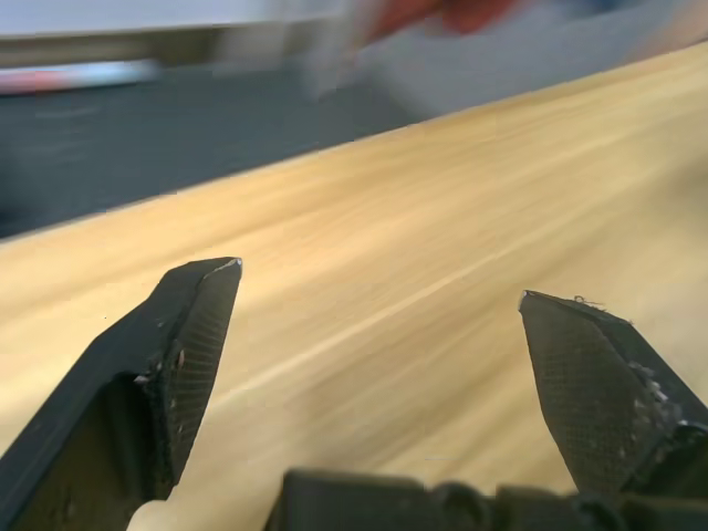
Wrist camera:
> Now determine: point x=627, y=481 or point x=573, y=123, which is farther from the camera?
Point x=573, y=123
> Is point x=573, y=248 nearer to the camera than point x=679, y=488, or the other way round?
Point x=679, y=488
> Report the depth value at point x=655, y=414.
2.5 inches
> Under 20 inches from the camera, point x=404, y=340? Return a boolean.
True
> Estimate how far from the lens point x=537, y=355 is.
4.0 inches
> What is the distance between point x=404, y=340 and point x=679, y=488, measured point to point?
6.1 inches
